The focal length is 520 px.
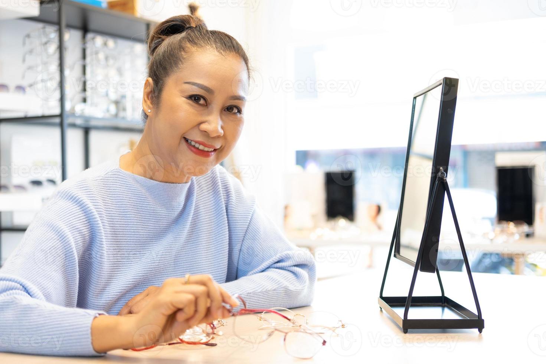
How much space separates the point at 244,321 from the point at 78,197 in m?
0.37

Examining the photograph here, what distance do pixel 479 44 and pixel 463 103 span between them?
0.36 meters

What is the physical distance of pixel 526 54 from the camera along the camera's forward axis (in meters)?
2.99

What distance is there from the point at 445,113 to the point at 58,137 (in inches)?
88.5

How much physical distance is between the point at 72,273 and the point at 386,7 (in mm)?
2987

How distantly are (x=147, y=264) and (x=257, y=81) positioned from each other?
2.88 m

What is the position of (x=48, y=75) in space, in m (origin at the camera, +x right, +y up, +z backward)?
(-1.08, 0.51, -2.50)

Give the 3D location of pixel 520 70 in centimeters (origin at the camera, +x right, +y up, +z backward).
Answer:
(144, 65, -303)

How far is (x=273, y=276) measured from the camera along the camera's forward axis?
42.2 inches

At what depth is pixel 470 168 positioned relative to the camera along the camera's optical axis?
3.28m

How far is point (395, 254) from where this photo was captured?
41.9 inches

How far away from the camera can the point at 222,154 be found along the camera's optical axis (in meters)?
1.06

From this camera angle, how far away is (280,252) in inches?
45.4

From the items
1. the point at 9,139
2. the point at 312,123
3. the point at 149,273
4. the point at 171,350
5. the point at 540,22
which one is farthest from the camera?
the point at 312,123

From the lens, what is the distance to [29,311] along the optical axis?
0.75 metres

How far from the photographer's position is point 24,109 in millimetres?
2104

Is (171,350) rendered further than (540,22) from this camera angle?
No

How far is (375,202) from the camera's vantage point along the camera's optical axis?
3363mm

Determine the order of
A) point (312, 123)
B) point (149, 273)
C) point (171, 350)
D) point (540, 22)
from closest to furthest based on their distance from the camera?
point (171, 350)
point (149, 273)
point (540, 22)
point (312, 123)

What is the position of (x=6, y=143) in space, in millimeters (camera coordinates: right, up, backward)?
(-1234, 179, -2410)

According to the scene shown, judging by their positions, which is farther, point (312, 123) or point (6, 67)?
point (312, 123)

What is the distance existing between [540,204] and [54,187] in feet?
7.98

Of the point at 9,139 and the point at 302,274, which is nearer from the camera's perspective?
the point at 302,274
